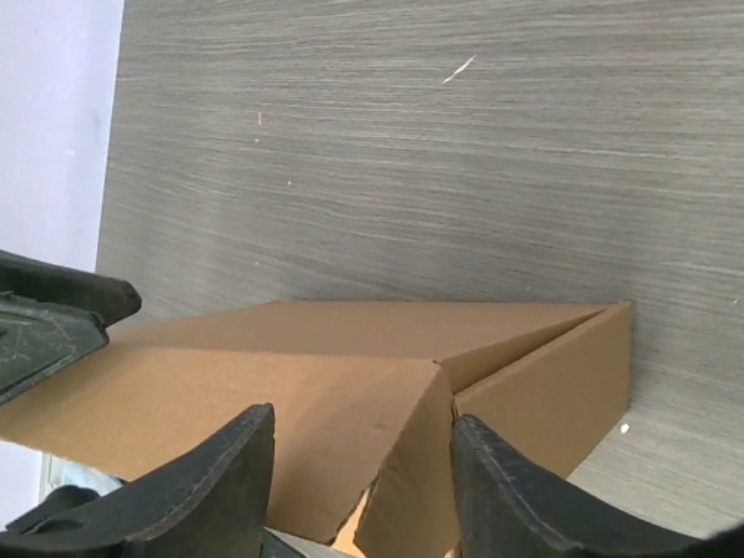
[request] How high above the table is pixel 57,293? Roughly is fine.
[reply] approx. 209 mm
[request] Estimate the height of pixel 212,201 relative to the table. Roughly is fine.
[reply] approx. 0 mm
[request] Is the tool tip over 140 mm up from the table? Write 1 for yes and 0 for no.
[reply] 1
